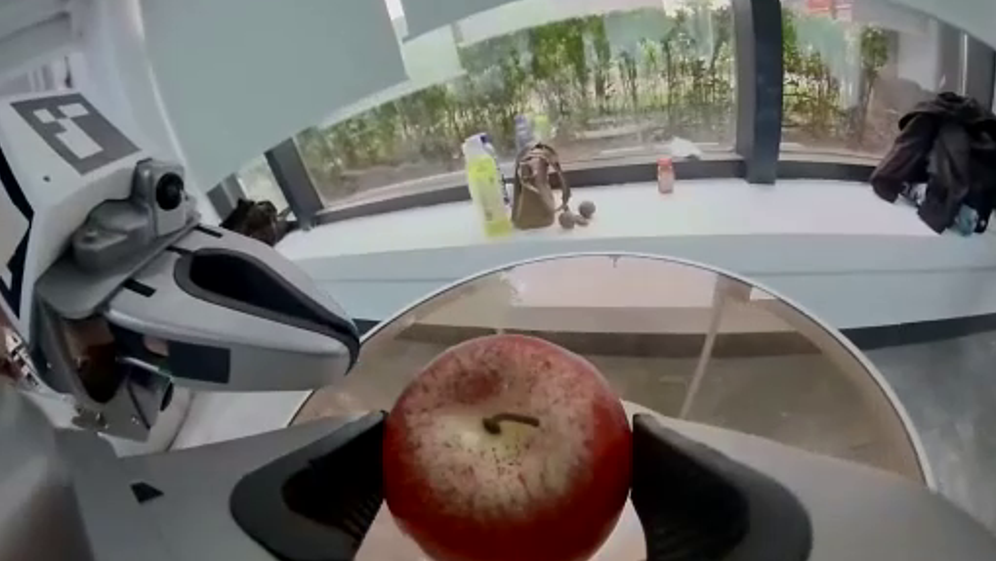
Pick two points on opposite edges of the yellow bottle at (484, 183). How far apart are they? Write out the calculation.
Real size ~ 24.4 cm
Opposite edges: (474, 136), (496, 235)
Apparent size = sqrt((496 - 474)**2 + (235 - 136)**2) = 101 px
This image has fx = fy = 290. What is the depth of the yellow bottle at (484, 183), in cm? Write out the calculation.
Depth = focal length * real size / apparent size = 290 * 24.4 / 101 = 70.1 cm
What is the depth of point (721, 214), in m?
0.576
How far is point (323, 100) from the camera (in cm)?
83.5
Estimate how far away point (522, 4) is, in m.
0.671
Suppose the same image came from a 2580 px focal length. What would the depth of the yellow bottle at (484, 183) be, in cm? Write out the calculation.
Depth = focal length * real size / apparent size = 2580 * 24.4 / 101 = 623.3 cm
